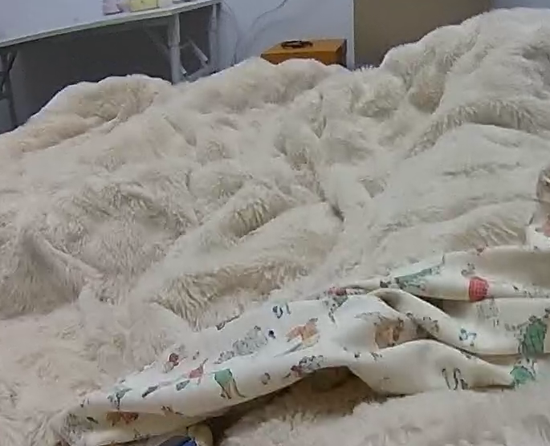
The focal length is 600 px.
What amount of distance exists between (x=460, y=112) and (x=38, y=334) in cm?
45.2

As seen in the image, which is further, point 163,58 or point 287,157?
point 163,58

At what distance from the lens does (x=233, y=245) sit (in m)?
0.559

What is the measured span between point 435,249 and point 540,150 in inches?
7.91

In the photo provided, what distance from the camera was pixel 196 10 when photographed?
198.7 centimetres

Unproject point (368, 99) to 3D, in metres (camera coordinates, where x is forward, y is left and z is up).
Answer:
(0.788, -0.120, 0.165)

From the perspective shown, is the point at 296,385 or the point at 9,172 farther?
the point at 9,172

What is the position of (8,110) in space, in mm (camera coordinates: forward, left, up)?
(2307, 1112, 487)

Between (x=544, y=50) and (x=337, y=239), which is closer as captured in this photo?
(x=337, y=239)

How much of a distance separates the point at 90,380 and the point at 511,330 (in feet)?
1.080

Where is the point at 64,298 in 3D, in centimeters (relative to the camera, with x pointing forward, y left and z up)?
(55.3, 20.3, -6.6)

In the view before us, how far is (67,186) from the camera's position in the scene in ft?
2.111

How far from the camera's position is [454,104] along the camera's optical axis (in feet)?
1.960

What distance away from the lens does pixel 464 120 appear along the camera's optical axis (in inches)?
22.84

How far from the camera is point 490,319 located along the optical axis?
0.219 meters

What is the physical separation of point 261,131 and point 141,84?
0.481 meters

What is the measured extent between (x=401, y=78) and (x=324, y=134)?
13.7cm

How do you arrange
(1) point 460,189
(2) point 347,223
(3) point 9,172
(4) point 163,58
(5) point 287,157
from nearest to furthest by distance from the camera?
(1) point 460,189 < (2) point 347,223 < (5) point 287,157 < (3) point 9,172 < (4) point 163,58

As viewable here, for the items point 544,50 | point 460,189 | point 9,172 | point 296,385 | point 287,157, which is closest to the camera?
point 296,385

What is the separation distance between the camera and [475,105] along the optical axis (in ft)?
1.897

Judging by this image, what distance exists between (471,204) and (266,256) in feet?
0.630

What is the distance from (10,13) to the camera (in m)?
2.228

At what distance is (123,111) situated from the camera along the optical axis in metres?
1.200
